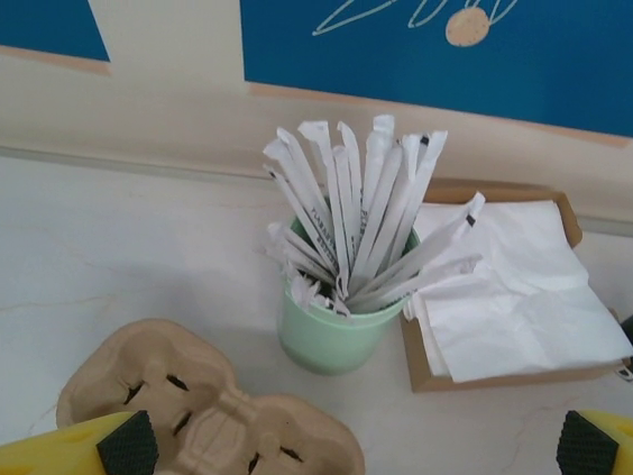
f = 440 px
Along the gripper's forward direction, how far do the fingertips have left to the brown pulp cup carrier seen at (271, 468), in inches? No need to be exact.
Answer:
7 inches
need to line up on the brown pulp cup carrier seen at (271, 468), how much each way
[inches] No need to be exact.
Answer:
Left: 2 inches, down: 8 inches
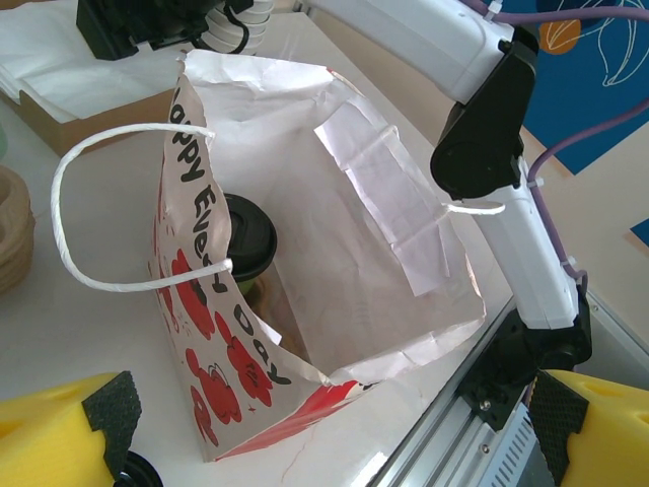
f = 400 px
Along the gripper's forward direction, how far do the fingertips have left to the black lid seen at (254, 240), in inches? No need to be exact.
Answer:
9 inches
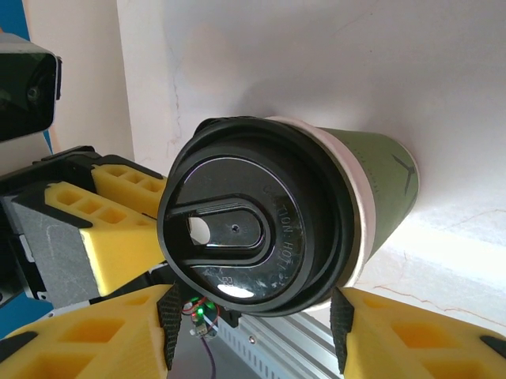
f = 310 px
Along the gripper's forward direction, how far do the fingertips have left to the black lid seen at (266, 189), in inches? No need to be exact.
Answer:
1 inch
